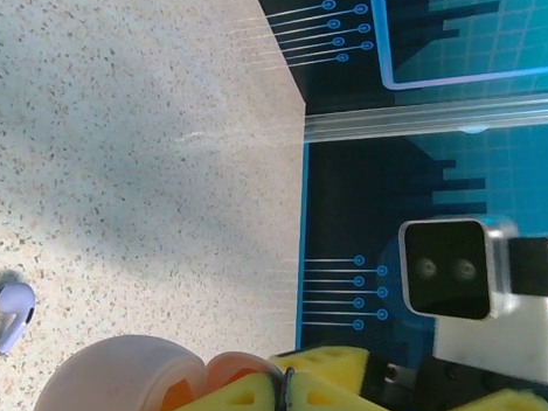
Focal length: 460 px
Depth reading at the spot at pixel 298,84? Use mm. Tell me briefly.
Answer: Its depth is about 778 mm.
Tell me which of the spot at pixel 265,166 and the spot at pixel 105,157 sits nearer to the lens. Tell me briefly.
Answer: Going with the spot at pixel 105,157.
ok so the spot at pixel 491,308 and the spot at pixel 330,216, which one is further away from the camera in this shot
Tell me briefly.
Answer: That would be the spot at pixel 330,216.
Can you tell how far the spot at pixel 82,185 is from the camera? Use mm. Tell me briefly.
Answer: Its depth is about 268 mm.
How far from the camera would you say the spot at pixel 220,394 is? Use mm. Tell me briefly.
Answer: It's 76 mm away.
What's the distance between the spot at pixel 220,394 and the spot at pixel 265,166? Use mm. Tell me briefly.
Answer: Roughly 529 mm.
